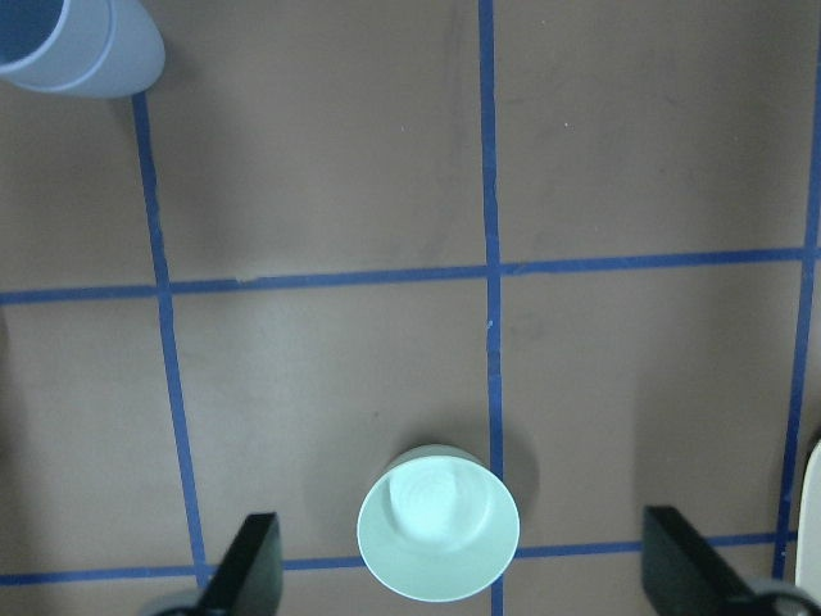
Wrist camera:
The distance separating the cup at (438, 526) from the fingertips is 34.8 cm.
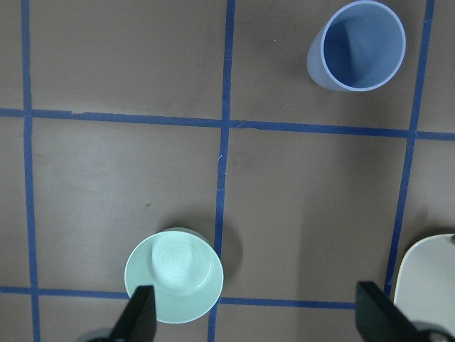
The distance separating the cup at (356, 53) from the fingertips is 33.2 cm.
